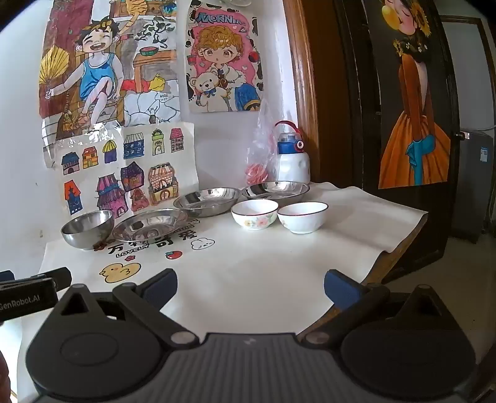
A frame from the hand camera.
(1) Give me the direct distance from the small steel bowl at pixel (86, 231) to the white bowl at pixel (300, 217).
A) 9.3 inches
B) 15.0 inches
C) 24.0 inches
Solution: B
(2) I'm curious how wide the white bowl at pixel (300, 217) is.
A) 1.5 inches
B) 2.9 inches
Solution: B
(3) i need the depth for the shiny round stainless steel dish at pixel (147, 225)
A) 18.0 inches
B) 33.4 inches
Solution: A
